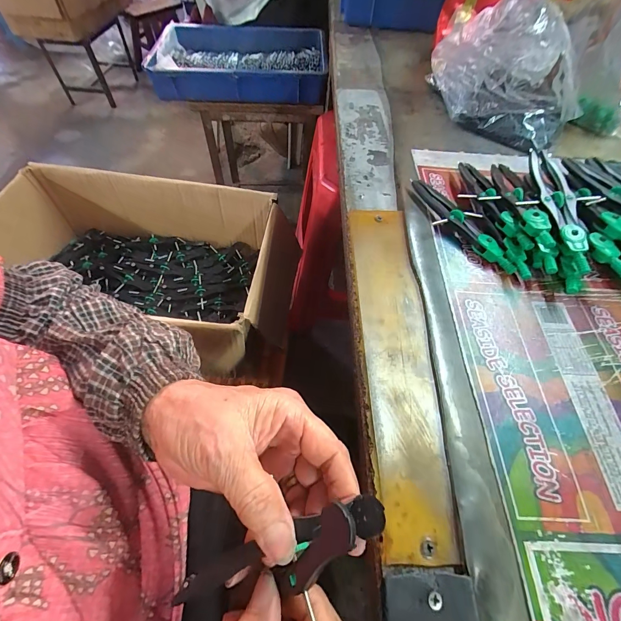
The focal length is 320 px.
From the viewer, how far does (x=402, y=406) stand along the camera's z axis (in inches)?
9.19

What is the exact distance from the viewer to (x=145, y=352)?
0.214m

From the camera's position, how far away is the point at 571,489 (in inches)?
8.58

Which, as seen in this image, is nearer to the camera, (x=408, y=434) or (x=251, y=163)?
(x=408, y=434)

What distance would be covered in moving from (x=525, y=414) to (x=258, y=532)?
19.9 cm

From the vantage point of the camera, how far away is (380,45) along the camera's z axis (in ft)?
2.163

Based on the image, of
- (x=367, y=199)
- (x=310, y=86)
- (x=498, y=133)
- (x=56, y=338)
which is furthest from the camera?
(x=310, y=86)

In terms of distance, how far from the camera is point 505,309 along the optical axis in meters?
0.285

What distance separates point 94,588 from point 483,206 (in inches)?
17.35

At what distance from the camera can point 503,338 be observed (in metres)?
0.270

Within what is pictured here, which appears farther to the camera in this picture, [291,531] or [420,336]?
[420,336]

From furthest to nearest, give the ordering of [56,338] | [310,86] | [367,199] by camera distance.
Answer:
[310,86]
[367,199]
[56,338]

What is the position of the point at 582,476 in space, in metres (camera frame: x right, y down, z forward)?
(0.180, 0.109, 0.223)

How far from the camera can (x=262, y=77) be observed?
0.774m

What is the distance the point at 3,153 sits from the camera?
1.513 meters

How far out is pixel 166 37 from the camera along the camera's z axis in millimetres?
921

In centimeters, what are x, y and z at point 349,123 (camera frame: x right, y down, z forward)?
(5.5, -26.9, 43.8)

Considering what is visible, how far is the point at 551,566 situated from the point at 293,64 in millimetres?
1168

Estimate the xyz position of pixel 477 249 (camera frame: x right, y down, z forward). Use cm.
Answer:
(16.3, -6.1, 31.2)

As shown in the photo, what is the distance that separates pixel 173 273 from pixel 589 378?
617 millimetres

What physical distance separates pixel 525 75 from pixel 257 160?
1.316 meters

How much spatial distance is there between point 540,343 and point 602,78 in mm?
371

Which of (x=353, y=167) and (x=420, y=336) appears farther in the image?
(x=353, y=167)
